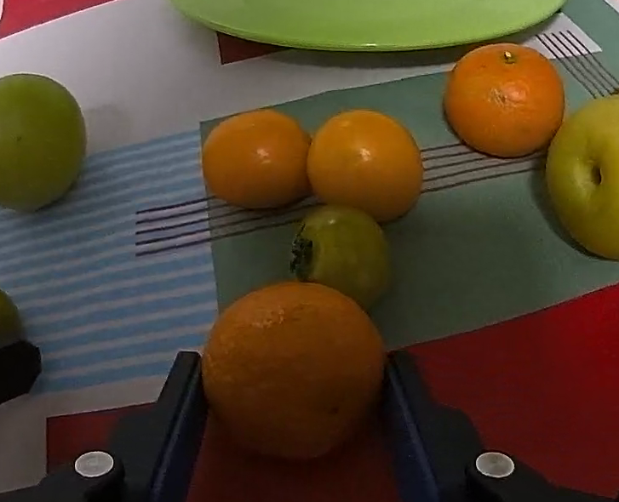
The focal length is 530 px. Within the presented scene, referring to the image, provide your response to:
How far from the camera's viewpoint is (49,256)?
168 millimetres

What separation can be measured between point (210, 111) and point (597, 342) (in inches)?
6.47

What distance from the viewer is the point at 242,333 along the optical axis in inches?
4.21

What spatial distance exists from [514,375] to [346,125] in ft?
0.27

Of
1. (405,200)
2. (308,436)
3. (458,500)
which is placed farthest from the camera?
(405,200)

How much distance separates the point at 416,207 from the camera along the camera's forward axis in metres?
0.17

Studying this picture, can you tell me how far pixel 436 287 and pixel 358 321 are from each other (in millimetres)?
48

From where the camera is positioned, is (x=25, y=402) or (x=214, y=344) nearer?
(x=214, y=344)

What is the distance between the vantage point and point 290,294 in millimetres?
110

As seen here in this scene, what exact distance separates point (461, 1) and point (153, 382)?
0.712 feet

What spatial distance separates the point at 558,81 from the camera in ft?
0.52

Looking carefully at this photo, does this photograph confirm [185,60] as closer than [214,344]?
No

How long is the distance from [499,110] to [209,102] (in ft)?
0.38

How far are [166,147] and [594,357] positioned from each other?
16.5 cm

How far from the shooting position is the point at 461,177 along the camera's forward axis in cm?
17.2

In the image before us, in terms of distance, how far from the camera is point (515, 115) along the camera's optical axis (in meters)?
0.15

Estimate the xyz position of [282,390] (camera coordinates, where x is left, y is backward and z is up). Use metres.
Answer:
(0.005, -0.102, -0.028)

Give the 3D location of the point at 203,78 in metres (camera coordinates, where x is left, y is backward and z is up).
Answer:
(0.046, -0.219, 0.076)

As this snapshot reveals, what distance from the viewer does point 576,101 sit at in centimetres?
19.0

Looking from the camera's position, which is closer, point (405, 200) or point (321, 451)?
point (321, 451)

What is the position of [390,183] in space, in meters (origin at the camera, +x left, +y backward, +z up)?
(-0.022, -0.141, 0.018)

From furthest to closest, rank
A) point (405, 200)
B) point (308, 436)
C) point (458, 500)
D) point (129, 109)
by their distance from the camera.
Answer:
point (129, 109)
point (405, 200)
point (308, 436)
point (458, 500)

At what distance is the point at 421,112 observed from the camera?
19.2cm
